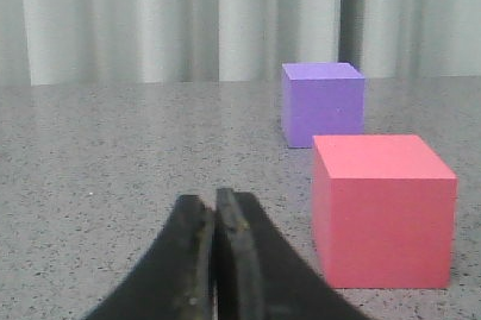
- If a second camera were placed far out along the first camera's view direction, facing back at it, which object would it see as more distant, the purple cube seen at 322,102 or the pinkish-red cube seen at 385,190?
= the pinkish-red cube
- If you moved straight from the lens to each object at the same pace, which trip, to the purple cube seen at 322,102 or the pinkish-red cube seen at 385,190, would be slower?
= the purple cube
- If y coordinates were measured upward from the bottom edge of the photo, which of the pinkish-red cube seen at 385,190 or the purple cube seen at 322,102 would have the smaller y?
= the pinkish-red cube
